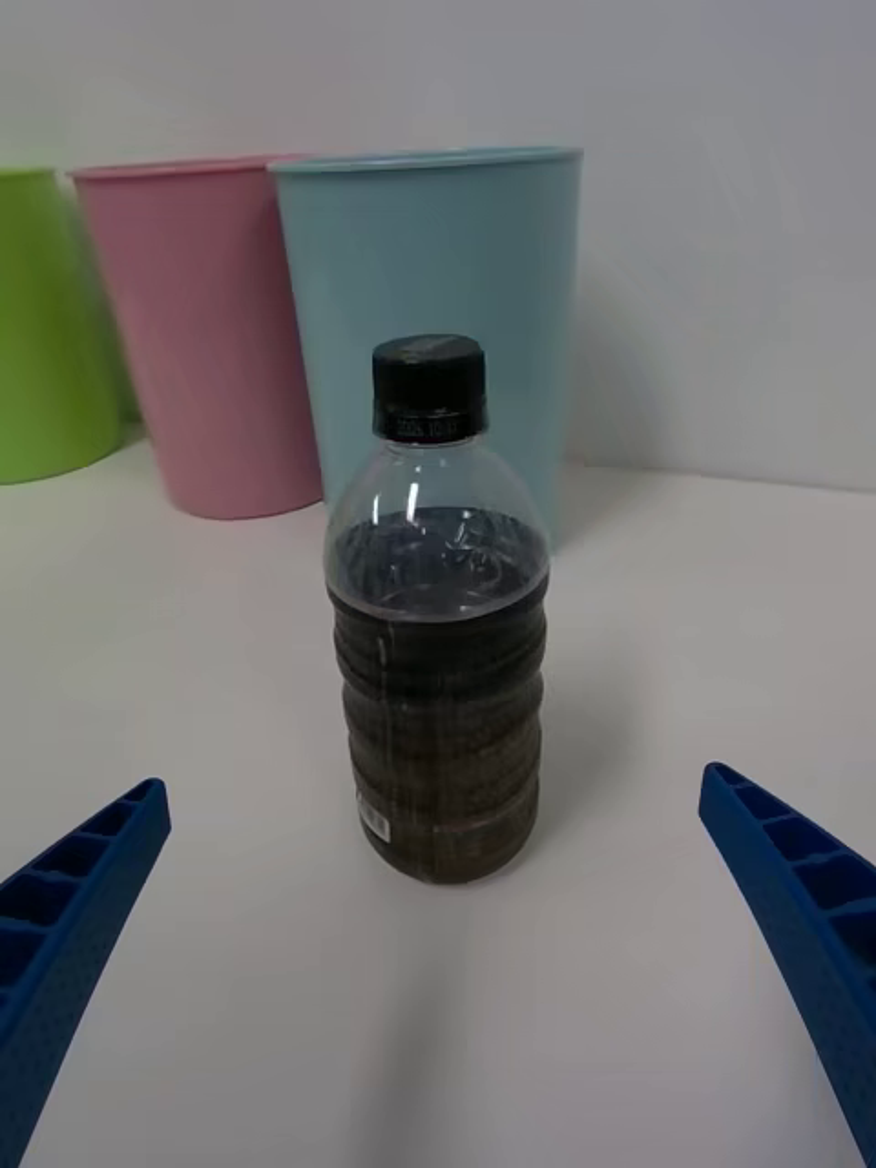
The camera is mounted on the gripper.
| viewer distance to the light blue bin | 13.4 inches |
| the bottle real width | 2.4 inches |
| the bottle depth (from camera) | 7.7 inches |
